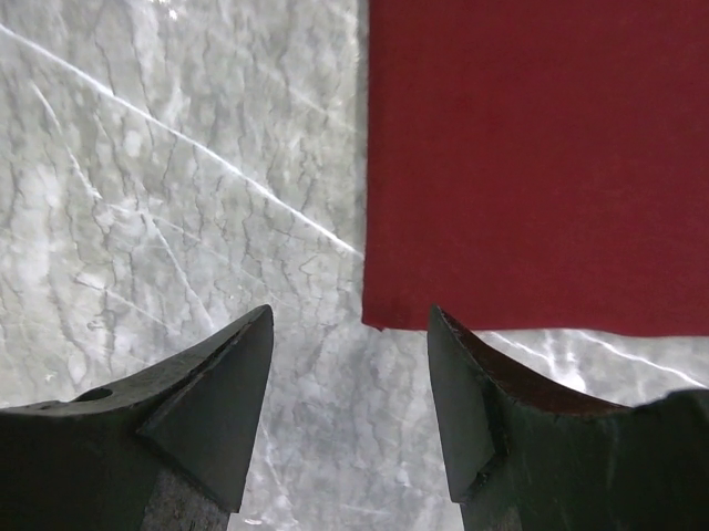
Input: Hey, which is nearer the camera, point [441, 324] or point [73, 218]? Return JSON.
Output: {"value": "point [441, 324]"}
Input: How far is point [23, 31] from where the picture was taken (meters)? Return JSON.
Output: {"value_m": 0.154}
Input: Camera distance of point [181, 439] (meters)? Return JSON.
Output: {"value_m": 0.077}
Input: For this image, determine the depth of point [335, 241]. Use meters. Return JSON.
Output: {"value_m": 0.191}
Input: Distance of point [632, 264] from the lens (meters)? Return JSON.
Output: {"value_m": 0.201}
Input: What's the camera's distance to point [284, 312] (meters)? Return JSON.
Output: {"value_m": 0.198}
